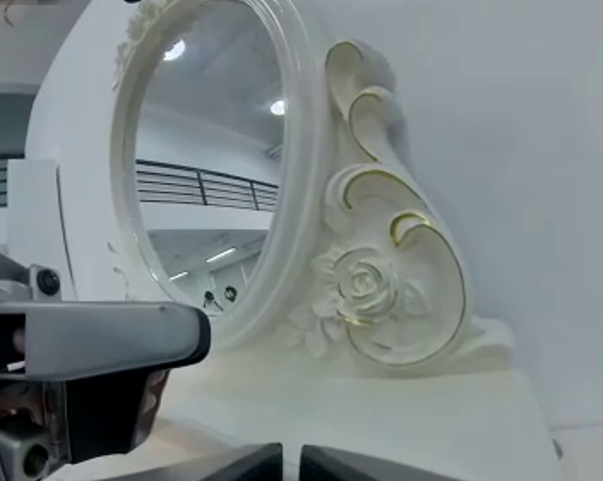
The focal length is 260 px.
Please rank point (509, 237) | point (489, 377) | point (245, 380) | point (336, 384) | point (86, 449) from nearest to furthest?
point (86, 449), point (489, 377), point (509, 237), point (336, 384), point (245, 380)

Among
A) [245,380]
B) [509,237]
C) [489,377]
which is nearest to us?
[489,377]

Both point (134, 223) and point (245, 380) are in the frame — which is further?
point (134, 223)

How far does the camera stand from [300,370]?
0.255m

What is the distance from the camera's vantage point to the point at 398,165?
214 millimetres

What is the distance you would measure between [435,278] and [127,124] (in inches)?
25.00

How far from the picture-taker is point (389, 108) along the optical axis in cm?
21.7

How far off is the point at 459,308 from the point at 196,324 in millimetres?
178

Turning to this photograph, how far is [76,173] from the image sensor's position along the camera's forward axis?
79.5 centimetres

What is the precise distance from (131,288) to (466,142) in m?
0.587

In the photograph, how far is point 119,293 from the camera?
51.4 centimetres

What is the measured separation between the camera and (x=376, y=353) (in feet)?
0.682

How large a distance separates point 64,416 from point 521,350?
31.7 cm

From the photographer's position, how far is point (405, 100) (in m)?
0.236

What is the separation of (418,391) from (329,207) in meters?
0.178

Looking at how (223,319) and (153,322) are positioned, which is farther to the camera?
(223,319)

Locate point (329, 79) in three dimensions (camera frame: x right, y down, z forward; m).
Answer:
(0.025, -0.146, 0.228)

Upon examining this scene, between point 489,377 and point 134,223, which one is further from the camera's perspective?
point 134,223

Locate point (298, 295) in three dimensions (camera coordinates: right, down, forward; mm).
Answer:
(-3, 54, 257)

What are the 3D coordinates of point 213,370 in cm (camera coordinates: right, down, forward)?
(-12.7, 17.9, 32.2)

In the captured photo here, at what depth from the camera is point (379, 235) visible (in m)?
0.215

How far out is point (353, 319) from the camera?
20.8 centimetres

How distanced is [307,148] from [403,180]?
0.089 metres
